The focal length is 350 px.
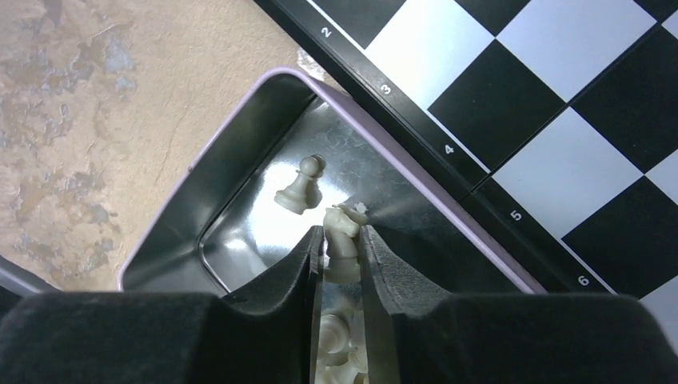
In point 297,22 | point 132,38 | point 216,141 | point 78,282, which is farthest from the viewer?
point 78,282

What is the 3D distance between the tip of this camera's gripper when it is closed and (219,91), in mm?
89

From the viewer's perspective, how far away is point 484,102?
11.9cm

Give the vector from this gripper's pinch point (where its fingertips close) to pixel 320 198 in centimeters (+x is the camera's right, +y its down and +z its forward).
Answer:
(-1.0, -1.5, 0.5)

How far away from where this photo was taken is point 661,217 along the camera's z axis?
11.0 centimetres

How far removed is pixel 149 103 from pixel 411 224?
0.144 meters

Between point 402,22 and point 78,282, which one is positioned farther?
point 78,282

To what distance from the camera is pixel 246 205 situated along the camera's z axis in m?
0.166

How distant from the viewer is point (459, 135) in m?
0.123

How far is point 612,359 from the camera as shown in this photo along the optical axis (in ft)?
0.098

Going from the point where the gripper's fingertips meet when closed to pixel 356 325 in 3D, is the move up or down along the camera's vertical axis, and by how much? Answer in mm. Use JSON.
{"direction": "down", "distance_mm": 43}

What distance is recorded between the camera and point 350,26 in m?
0.127

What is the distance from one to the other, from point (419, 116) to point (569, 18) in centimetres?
5.4

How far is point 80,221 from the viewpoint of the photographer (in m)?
0.203

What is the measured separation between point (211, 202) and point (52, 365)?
129 millimetres

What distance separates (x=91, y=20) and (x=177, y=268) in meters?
0.137

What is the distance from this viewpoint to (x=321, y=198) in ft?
0.508

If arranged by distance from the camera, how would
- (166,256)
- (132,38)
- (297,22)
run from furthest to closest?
1. (132,38)
2. (166,256)
3. (297,22)

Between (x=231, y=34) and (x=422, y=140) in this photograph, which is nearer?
(x=422, y=140)

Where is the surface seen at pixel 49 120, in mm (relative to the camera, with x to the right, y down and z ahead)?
(-170, -44, 197)

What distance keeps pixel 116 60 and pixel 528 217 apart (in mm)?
206

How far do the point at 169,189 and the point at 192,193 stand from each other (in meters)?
0.063

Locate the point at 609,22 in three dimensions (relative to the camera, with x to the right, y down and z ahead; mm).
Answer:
(81, -54, 105)

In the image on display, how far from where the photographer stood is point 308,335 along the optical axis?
0.104 metres

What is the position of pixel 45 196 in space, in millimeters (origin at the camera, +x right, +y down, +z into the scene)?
(-182, -1, 208)

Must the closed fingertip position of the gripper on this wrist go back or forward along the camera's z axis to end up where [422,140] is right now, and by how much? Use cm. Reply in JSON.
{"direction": "back", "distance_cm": 2.3}

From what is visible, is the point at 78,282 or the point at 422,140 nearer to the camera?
the point at 422,140
